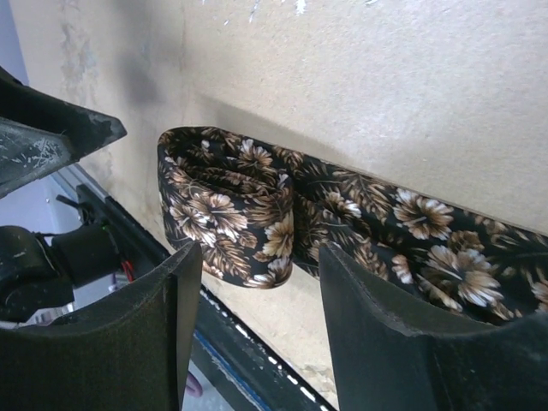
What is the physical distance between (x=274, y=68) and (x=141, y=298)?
0.141 m

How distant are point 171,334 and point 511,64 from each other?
132 millimetres

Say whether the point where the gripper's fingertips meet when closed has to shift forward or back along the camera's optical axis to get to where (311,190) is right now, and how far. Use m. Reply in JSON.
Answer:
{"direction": "forward", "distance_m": 0.045}

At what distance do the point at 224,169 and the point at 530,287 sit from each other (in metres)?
0.158

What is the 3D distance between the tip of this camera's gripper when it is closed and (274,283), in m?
0.050

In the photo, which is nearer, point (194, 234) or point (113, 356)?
point (113, 356)

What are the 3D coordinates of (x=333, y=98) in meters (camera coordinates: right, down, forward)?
(0.027, -0.049, 0.170)

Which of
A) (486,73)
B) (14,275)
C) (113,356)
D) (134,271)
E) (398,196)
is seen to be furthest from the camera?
(134,271)

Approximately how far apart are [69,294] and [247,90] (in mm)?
293

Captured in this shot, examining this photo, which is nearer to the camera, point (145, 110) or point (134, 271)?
point (145, 110)

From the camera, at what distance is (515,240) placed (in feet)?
0.432

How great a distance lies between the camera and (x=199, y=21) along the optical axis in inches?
8.57

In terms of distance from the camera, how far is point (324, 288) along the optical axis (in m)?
0.140

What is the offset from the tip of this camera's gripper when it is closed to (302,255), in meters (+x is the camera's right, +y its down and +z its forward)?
(0.022, 0.010, 0.058)

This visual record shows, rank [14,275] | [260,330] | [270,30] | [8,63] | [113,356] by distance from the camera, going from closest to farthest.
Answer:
1. [113,356]
2. [270,30]
3. [260,330]
4. [14,275]
5. [8,63]

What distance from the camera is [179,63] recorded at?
0.245 metres

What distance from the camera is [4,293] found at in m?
0.320

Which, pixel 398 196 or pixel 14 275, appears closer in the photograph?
pixel 398 196

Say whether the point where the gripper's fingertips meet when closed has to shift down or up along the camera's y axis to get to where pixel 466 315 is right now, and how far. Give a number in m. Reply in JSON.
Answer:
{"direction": "down", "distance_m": 0.027}

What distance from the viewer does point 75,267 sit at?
0.377m

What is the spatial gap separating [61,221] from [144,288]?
2.119ft

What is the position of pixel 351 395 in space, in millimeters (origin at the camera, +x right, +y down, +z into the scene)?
(20, 50, 97)

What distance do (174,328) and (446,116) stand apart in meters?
0.119

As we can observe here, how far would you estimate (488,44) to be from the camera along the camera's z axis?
122 millimetres

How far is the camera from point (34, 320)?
1.162 feet

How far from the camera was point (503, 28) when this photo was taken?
119 mm

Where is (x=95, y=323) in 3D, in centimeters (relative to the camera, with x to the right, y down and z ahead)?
(-3.4, 2.2, 6.9)
